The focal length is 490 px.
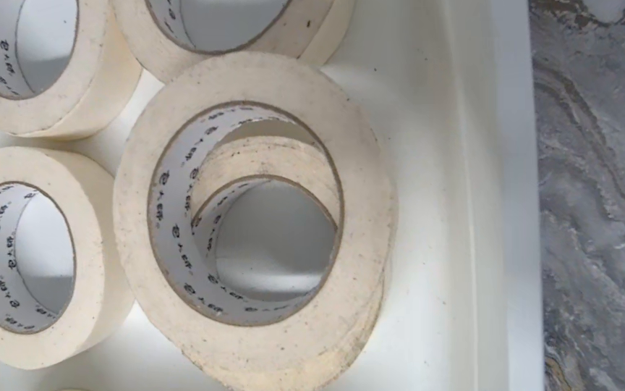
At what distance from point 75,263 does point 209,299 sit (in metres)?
0.093

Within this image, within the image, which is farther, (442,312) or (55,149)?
(55,149)

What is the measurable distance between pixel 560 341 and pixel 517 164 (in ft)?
0.397

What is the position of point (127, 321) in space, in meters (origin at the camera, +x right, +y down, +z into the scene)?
(-0.112, 0.071, 0.276)

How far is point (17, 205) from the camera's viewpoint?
286 mm

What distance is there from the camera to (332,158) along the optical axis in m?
0.178

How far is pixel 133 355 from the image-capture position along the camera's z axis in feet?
0.901

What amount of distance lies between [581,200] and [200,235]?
0.174 meters

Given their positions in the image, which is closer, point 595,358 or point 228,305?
point 228,305

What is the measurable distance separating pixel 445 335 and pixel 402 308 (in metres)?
0.022

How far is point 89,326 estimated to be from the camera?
0.794ft

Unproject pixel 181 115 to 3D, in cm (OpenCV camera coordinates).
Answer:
(-5.3, -2.9, 19.1)

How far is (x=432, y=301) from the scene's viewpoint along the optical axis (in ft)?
0.780

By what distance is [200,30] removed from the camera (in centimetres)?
26.6

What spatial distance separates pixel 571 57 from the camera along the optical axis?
0.762 feet

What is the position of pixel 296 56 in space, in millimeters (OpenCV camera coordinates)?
(-9, -56, 217)

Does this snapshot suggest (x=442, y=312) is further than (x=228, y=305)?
Yes

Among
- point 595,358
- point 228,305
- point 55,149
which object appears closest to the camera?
point 228,305

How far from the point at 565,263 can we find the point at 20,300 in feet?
0.988

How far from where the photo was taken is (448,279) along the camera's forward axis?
0.767ft

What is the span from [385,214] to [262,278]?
0.349 feet

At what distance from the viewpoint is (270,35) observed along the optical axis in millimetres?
219

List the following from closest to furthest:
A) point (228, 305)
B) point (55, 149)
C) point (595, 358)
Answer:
point (228, 305) → point (595, 358) → point (55, 149)
